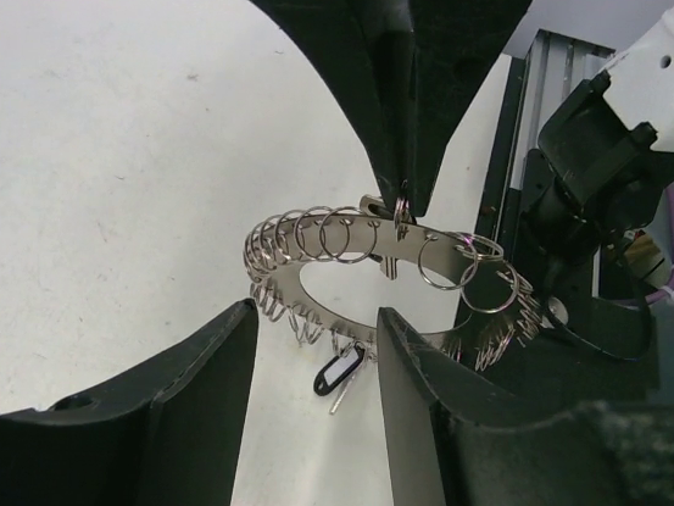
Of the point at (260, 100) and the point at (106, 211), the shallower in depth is the point at (106, 211).
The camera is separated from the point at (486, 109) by 51.6 cm.
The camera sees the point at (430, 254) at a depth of 18.4 cm.
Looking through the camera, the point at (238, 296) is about 37.4 cm away.
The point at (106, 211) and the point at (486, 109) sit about 39.3 cm from each other.
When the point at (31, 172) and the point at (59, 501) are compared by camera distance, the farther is the point at (31, 172).
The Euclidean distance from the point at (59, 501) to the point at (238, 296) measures 32.7 cm.
